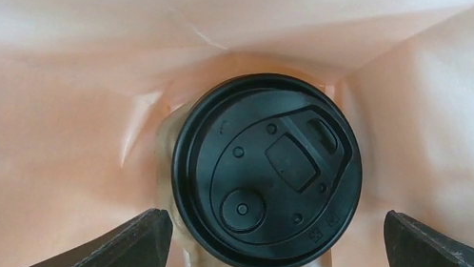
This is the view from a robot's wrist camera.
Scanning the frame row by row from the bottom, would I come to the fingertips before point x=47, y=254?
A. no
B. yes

A.

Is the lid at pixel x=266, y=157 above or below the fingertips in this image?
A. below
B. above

B.

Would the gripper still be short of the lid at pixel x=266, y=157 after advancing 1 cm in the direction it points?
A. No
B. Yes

B.

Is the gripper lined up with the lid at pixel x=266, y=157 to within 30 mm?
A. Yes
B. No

A.

